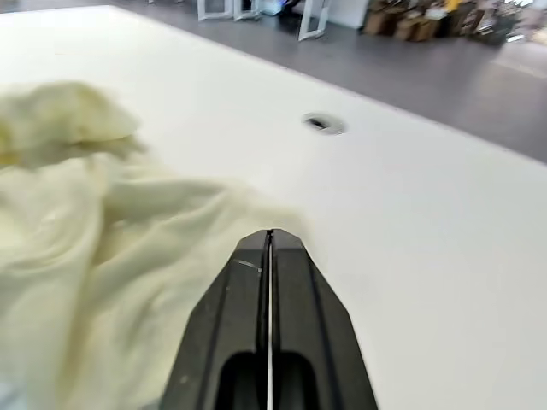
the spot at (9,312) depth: 5.0 inches
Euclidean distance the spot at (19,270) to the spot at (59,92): 6.4 inches
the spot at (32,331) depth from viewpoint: 4.9 inches
